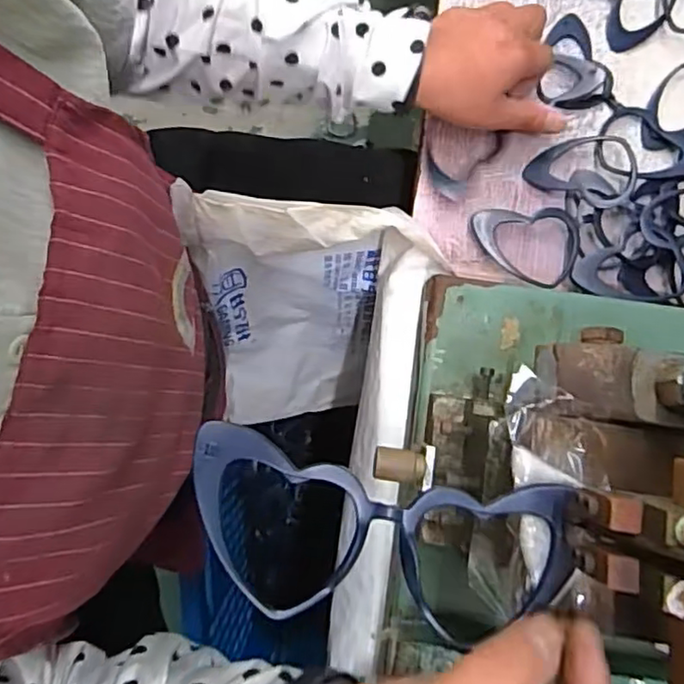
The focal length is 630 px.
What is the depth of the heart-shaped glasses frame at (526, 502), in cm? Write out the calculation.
Endpoints: (196, 499), (575, 571)
Actual size ≈ 14.3 cm
Size in pixels = sqrt((575 - 196)^2 + (571 - 499)^2) = 386 px
Distance from the camera = focal length * actual size / size in pixels = 630 * 14.3 / 386 = 23.3 cm
